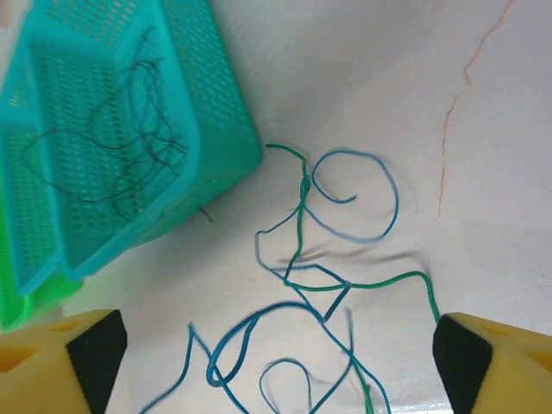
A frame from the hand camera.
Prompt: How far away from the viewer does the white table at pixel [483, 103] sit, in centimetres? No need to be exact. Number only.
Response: 19

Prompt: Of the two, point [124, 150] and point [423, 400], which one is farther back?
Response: point [124, 150]

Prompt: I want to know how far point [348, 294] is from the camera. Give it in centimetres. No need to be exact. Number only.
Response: 26

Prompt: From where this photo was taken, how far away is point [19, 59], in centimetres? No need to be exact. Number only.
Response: 51

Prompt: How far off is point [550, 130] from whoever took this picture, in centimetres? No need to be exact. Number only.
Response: 17

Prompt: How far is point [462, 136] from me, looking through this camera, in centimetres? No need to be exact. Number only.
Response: 20

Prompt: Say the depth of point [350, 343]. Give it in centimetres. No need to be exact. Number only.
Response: 25

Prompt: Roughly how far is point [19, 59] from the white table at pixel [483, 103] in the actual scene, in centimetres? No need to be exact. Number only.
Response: 63

